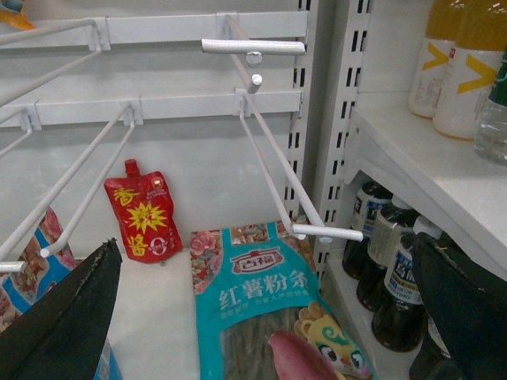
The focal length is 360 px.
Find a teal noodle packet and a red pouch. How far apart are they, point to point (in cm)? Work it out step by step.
Teal noodle packet: at (254, 277), depth ≈ 49.6 cm
Red pouch: at (140, 198), depth ≈ 54.6 cm
Offset in the image plane ≈ 20.2 cm
Depth offset = 54.6 - 49.6 = 5.0 cm
Straight-line distance = sqrt(offset in the image plane^2 + depth offset^2) = sqrt(20.2^2 + 5.0^2) = 20.8 cm
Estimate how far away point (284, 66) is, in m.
0.48
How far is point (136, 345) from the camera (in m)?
0.46
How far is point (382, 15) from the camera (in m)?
0.46
